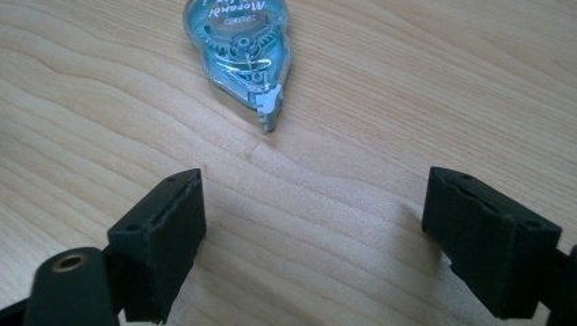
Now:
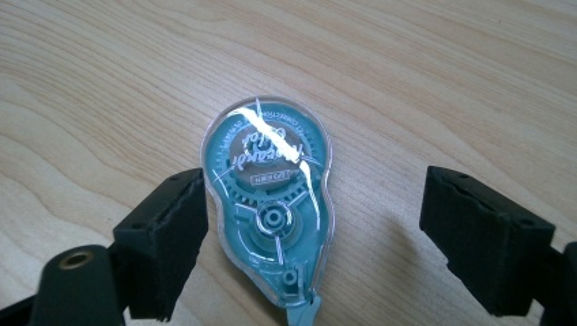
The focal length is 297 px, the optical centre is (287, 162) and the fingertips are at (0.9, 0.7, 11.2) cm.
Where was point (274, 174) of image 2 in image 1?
[243, 17]
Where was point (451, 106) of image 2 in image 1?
out of view
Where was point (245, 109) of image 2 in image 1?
out of view
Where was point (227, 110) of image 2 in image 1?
out of view
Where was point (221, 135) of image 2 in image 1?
[199, 2]
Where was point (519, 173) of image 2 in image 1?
[435, 30]
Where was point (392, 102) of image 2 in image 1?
out of view
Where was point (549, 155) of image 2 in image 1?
[457, 19]
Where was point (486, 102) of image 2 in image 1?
out of view
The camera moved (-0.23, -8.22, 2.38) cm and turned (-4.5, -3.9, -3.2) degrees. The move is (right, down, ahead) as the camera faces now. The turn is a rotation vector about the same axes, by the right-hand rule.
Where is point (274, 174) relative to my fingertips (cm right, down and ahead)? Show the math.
Match in image 1: (243, 17)
Lens distortion: small
Without the rotation = (243, 17) rotated by (4.5, 3.9, 3.2) degrees = (271, -14)
Shift in y = -14 - 174 = -188 px
Pixels from centre = -14 - 162 = -176 px
Depth = (focal length × move down - pixels from centre × move ahead) / shift = (297 × (-8.22) - (-176) × 2.38) / (-188) = (-2441.34 - (-418.88)) / (-188) = -2022.46 / (-188) = 10.8 cm
Right of the camera = (x - centre x) × depth / focal length = (274 - 287) × 10.8 / 297 = -0.5 cm
Down from the camera = (y - centre y) × depth / focal length = (174 - 162) × 10.8 / 297 = 0.4 cm
Offset = (right, down, depth) - fingertips = (-0.5, 0.4, 10.8) - (0.9, 0.7, 11.2) = (-1.4, -0.3, -0.4) cm
Would closing now pinch that exact spot? yes
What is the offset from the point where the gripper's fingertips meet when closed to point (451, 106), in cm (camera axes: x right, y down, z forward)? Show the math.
Match in image 1: out of view, so can't triangulate
Depth ≈ 13.6 cm
Right of the camera = (x - centre x) × depth / focal length = (451 - 287) × 13.6 / 297 = 7.5 cm
Down from the camera = (y - centre y) × depth / focal length = (106 - 162) × 13.6 / 297 = -2.6 cm
Offset = (right, down, depth) - fingertips = (7.5, -2.6, 13.6) - (0.9, 0.7, 11.2) = (6.6, -3.3, 2.4) cm
Would closing now pinch that exact spot? no
